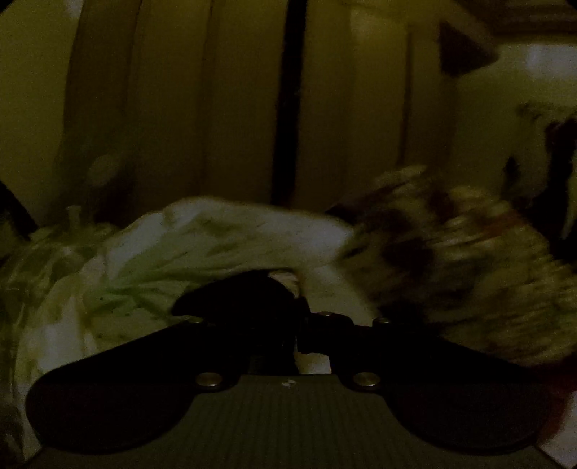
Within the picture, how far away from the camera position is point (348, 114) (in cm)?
128.5

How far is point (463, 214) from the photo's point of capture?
0.947 feet

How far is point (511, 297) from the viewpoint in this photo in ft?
0.976

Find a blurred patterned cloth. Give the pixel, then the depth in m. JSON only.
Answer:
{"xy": [469, 260], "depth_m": 0.263}

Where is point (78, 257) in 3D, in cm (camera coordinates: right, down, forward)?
(-35.3, 3.2, 34.5)

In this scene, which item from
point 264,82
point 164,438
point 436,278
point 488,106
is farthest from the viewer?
point 488,106

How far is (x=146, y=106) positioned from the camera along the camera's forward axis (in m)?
0.932

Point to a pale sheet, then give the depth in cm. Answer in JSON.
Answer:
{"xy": [180, 245], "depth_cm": 30.0}

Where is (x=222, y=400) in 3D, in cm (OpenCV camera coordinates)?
(-1.5, 3.6, 5.1)

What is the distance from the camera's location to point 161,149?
103.8cm

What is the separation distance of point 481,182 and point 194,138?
2.254m

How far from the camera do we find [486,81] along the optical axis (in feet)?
5.386

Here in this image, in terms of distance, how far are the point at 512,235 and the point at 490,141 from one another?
2.190m

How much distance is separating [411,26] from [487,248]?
5.784 ft

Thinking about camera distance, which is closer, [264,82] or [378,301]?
[378,301]

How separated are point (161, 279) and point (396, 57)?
1.703 m

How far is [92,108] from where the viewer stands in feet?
2.694

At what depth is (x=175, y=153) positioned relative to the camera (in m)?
1.070

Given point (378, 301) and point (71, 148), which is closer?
point (378, 301)
